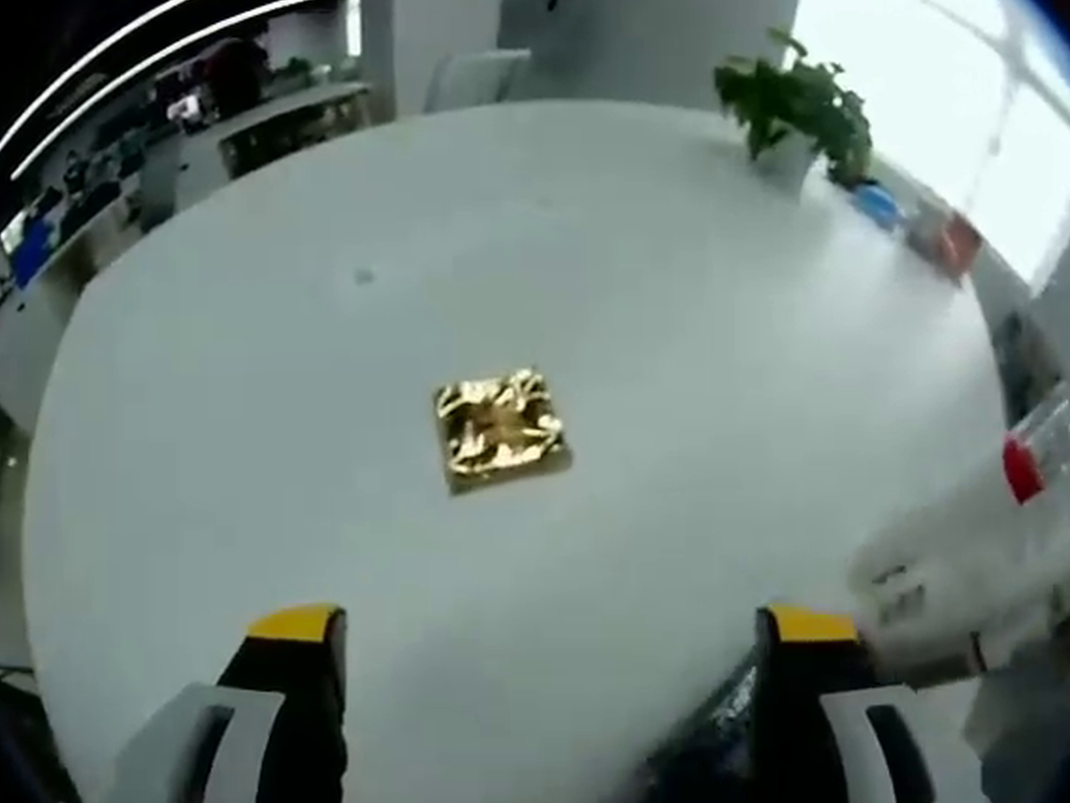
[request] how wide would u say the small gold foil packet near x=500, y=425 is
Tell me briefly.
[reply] About 6.3 cm across.
